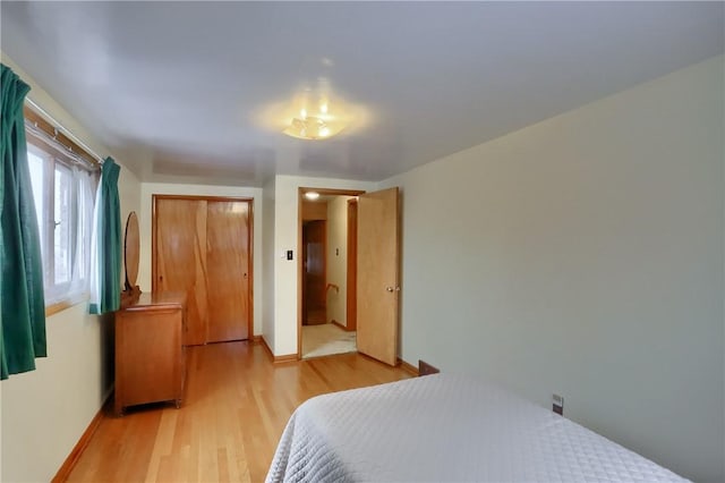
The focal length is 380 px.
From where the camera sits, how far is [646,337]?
185cm

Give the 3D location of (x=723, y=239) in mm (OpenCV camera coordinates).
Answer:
(1490, -7, 1571)

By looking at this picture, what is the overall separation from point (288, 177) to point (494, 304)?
101 inches

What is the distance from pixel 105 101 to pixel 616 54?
2.44m

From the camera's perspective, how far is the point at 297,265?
4312 mm

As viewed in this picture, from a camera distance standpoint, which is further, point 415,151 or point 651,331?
point 415,151

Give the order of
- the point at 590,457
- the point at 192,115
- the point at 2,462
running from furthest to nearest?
the point at 192,115 → the point at 2,462 → the point at 590,457

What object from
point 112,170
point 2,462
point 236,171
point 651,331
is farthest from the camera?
point 236,171

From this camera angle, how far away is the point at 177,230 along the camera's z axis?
191 inches

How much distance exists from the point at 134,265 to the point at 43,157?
200cm

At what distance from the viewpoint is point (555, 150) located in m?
2.31

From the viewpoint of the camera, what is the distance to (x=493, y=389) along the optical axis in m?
1.95

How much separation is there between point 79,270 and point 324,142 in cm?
186

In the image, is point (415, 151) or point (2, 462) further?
point (415, 151)

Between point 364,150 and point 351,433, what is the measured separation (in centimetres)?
217

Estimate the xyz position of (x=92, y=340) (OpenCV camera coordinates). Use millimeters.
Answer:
(-1938, 711, 2729)

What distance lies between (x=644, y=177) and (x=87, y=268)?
133 inches

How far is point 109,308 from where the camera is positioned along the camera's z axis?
2.63m

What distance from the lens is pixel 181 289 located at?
4.85 m

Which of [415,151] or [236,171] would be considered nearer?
[415,151]

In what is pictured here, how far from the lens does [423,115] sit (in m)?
2.24

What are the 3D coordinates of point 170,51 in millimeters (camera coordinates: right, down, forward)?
(-752, -743, 1490)

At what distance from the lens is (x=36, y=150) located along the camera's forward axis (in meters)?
1.90
